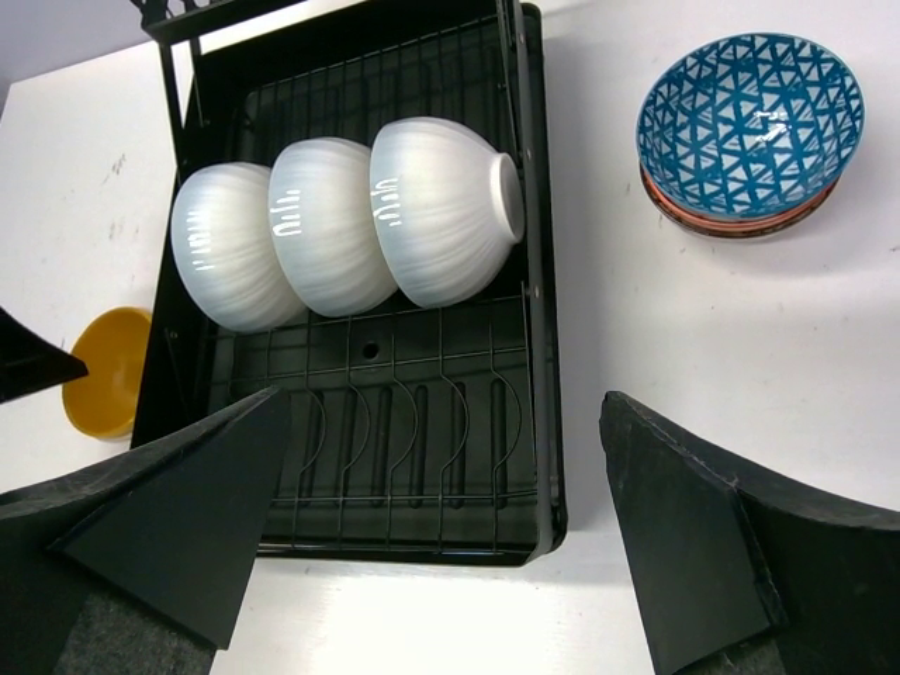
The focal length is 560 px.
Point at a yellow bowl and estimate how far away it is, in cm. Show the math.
Location: (101, 400)
Endpoints: (92, 435), (115, 308)
Apparent span = sqrt((115 - 92)**2 + (435 - 308)**2) = 129 px
Physical span ~ 11.0 cm
Distance from the camera = focal length * physical span / apparent span = 560 * 11.0 / 129 = 47.8 cm
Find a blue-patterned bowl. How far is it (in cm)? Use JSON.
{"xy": [751, 125], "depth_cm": 35.8}
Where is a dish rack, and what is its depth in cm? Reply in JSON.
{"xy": [423, 457], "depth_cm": 39.4}
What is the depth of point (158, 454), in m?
0.096
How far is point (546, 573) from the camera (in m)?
0.372
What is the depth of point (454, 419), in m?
0.394
